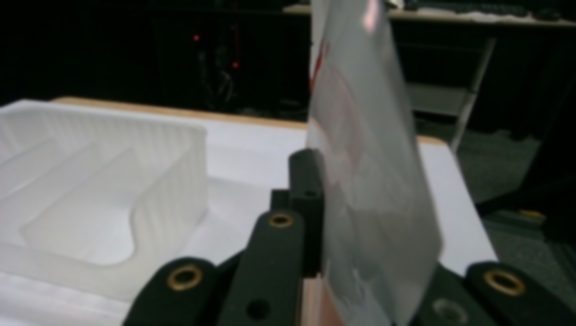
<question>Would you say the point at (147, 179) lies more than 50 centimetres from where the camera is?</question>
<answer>No</answer>
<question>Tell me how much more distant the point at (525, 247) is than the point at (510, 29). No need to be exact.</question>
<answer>23 centimetres</answer>
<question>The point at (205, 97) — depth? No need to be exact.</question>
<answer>181 centimetres</answer>
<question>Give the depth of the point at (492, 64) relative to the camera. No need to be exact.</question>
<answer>170 centimetres</answer>
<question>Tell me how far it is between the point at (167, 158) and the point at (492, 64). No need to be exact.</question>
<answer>200 centimetres</answer>
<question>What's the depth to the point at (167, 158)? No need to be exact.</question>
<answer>31 centimetres</answer>
